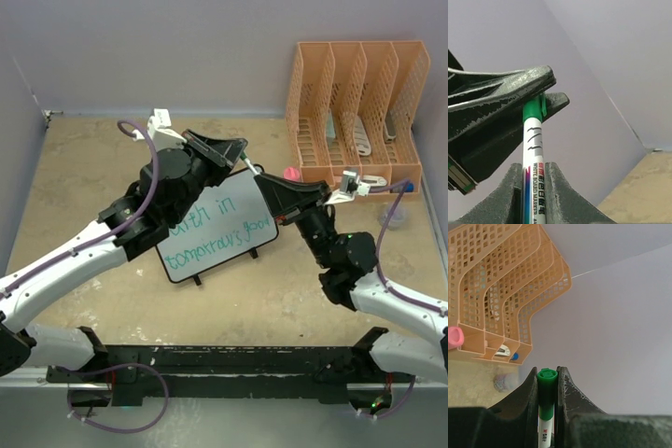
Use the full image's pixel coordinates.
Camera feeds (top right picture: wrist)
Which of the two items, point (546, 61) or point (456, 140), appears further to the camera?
point (546, 61)

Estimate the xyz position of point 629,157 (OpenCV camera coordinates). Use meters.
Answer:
(0.213, 0.142, 0.954)

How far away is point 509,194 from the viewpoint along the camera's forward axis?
9.8 centimetres

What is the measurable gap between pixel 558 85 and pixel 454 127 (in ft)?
2.36

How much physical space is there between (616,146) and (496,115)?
79.9 cm

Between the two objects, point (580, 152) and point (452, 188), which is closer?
point (452, 188)

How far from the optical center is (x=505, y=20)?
0.85 meters

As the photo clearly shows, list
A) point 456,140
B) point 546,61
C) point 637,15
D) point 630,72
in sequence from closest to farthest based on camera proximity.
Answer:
1. point 456,140
2. point 637,15
3. point 630,72
4. point 546,61

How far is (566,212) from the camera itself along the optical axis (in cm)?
8.5

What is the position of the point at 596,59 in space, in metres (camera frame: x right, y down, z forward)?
(0.101, -0.147, 0.896)

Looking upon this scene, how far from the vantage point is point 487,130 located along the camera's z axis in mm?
183

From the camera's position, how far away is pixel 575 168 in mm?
869

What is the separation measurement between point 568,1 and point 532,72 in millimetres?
705

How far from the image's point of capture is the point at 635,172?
88.2cm

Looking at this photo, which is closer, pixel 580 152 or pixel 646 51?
pixel 646 51

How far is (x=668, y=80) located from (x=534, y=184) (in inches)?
27.00

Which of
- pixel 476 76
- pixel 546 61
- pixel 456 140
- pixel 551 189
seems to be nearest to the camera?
pixel 551 189

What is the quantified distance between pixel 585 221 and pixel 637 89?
798mm

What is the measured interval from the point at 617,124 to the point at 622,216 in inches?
12.30

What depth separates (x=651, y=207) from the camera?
2.252 feet

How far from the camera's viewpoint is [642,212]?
688mm

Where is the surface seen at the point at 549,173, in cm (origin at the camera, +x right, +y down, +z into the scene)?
(-0.4, 2.5, 12.4)

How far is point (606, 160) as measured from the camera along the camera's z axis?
0.92 metres
